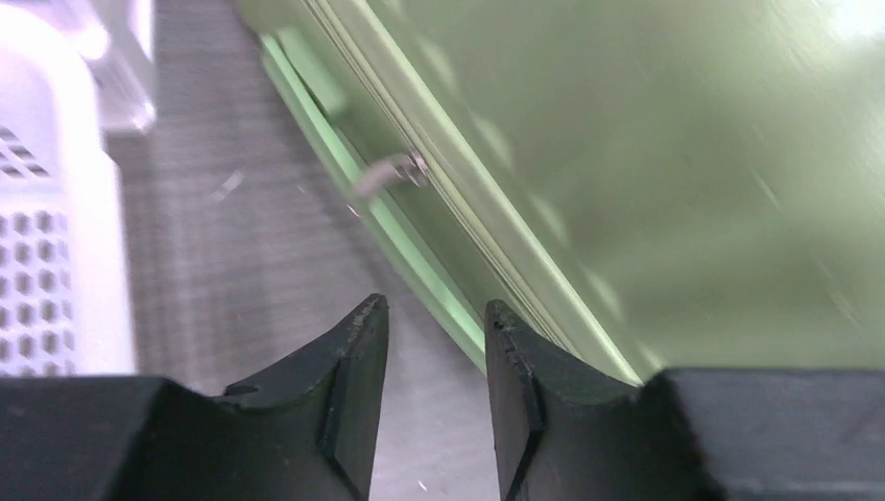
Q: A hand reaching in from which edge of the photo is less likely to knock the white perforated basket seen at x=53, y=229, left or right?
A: Right.
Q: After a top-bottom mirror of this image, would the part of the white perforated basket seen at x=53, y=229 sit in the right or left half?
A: Left.
